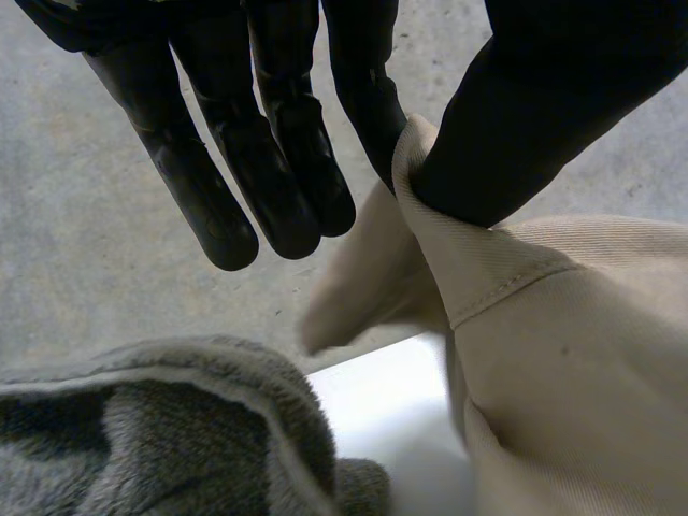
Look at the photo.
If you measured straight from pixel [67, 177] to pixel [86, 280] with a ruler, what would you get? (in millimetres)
129 millimetres
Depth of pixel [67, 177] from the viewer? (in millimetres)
519 millimetres
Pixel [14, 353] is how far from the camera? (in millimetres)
524 millimetres
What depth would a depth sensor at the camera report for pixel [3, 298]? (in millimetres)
516 millimetres
